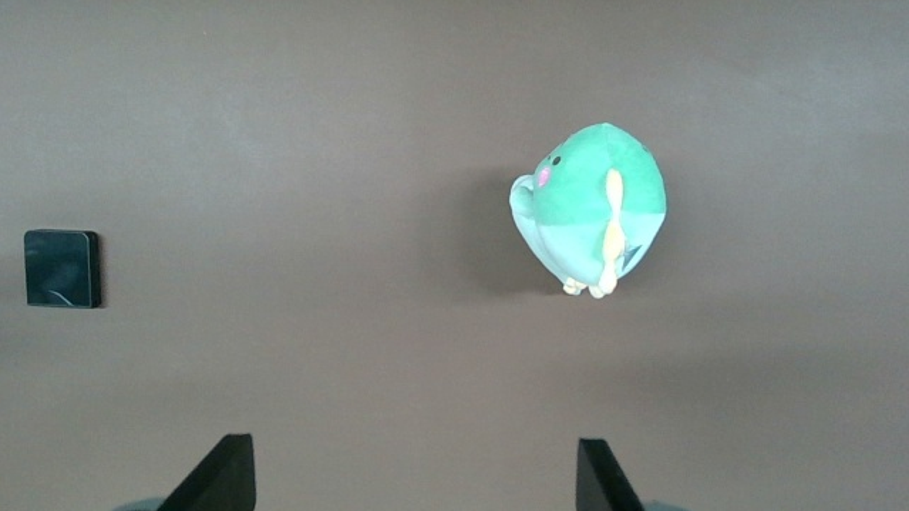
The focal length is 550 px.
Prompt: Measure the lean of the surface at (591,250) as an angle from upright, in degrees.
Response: 44

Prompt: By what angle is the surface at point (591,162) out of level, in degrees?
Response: 33

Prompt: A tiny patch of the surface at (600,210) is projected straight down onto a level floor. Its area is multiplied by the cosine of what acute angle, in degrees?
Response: 24

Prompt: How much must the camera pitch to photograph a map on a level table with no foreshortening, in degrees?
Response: 7

